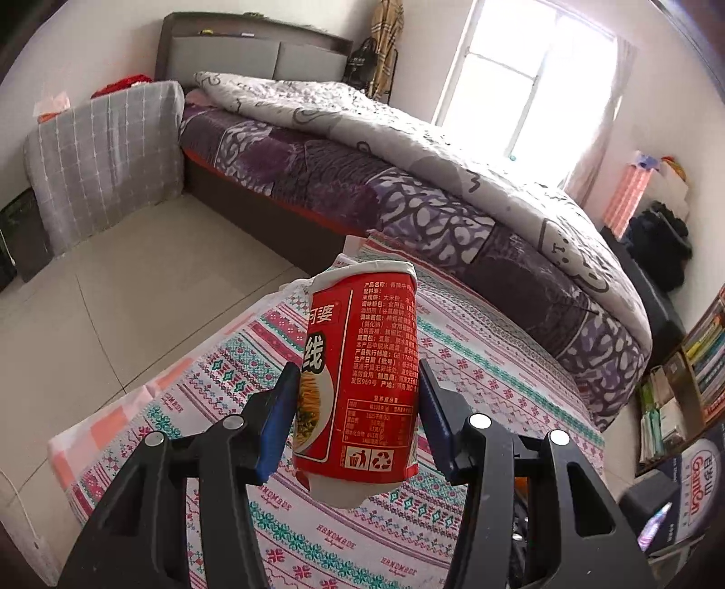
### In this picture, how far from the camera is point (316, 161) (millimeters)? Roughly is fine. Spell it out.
six hundred six millimetres

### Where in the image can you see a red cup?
(363, 372)

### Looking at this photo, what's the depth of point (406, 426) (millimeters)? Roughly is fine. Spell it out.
ninety-four millimetres

